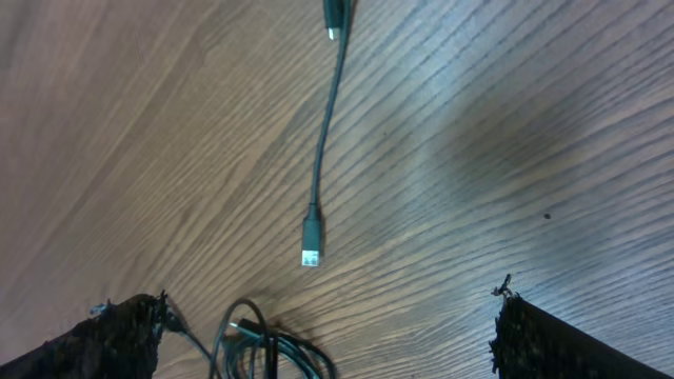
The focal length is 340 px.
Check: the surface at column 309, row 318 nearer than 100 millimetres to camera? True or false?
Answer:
false
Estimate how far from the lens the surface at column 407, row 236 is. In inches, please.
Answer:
9.8 inches
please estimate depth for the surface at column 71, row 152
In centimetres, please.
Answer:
36.4 centimetres
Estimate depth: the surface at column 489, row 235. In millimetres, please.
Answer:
227 millimetres
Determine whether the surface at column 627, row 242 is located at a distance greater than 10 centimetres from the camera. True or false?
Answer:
true
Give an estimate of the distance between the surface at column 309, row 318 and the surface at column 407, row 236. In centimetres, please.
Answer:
12.2 centimetres
